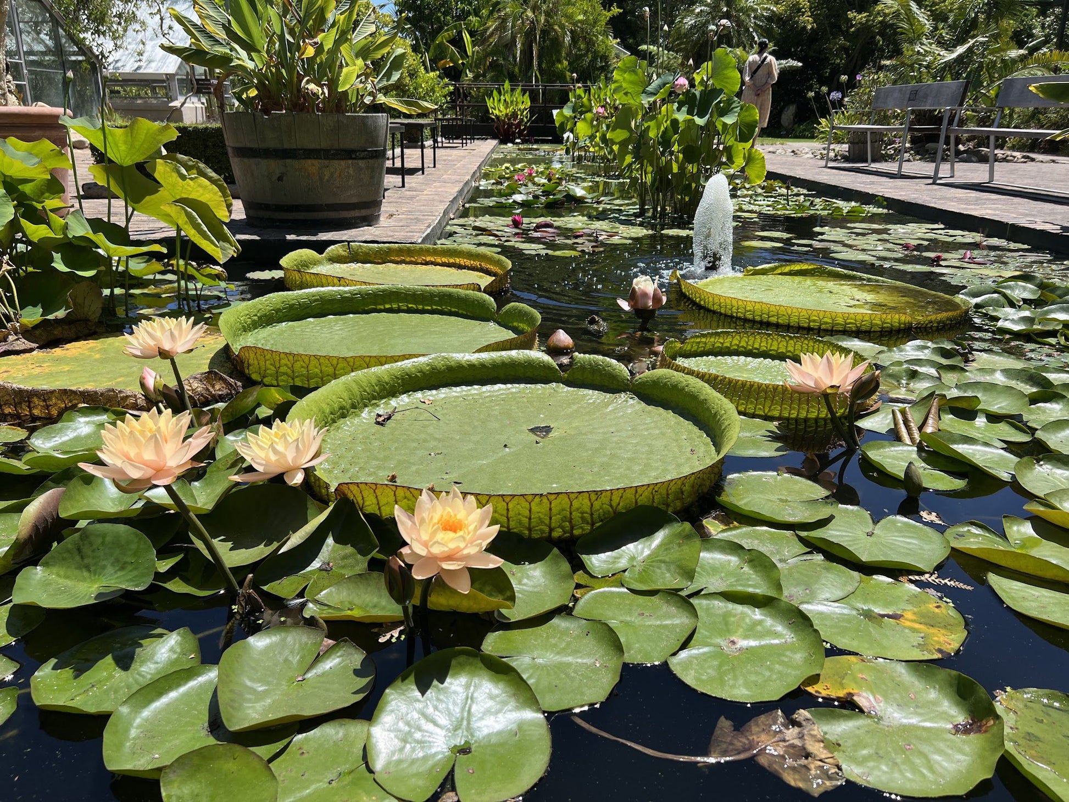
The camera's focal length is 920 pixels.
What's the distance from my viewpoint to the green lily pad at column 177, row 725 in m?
Around 1.37 m.
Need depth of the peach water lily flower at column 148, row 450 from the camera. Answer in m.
Around 1.41 m.
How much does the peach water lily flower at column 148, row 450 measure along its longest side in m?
Around 0.22 m.
